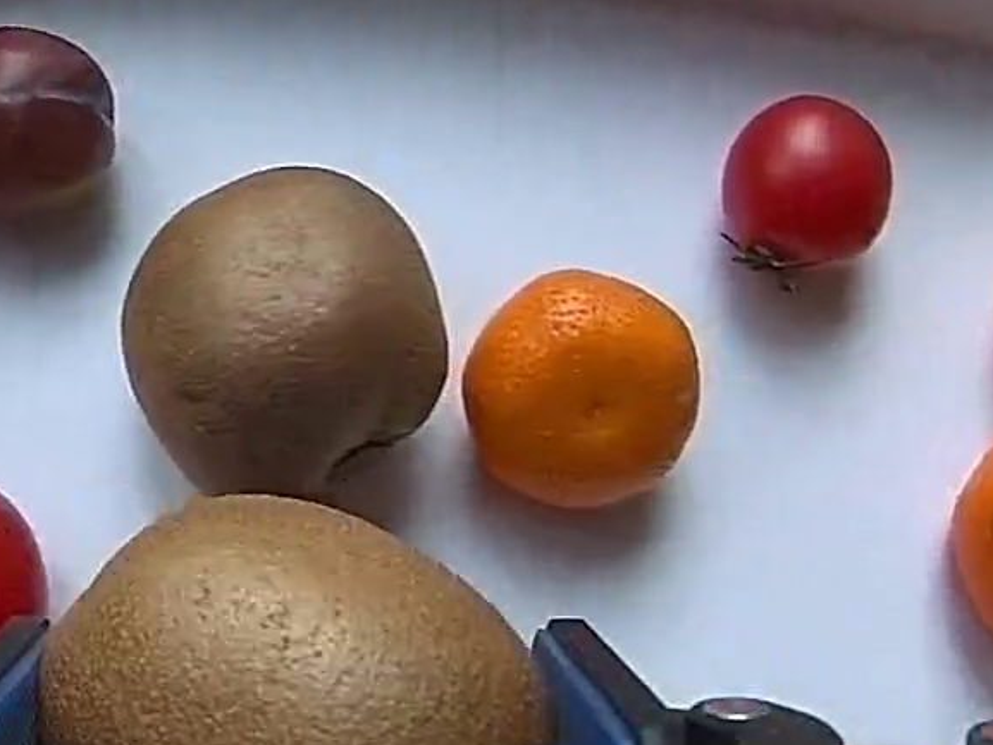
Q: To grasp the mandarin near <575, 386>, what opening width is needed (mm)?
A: About 39 mm, judging by the image.
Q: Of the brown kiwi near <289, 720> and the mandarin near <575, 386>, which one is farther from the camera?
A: The mandarin is more distant.
